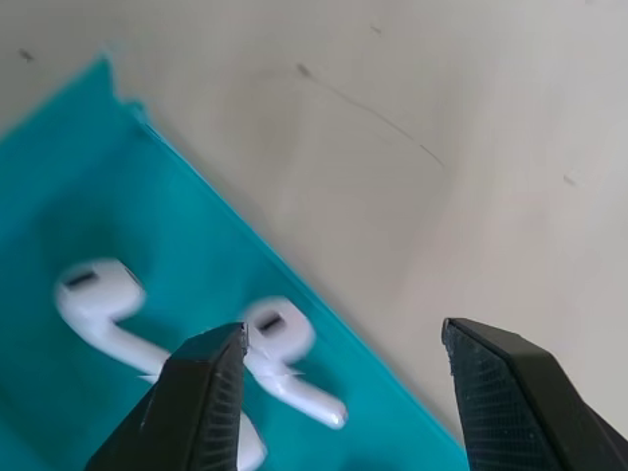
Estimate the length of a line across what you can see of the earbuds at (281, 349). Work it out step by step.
True size ~ 3.1 cm
Edges: (262, 301), (307, 414)
Apparent size = sqrt((307 - 262)**2 + (414 - 301)**2) = 122 px
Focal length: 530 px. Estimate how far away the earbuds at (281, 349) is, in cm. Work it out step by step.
Depth = focal length * true size / apparent size = 530 * 3.1 / 122 = 13.5 cm
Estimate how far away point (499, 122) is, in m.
0.164
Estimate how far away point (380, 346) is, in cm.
15.2
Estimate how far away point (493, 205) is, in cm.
16.2
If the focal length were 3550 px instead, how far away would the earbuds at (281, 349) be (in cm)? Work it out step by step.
Depth = focal length * true size / apparent size = 3550 * 3.1 / 122 = 90.2 cm
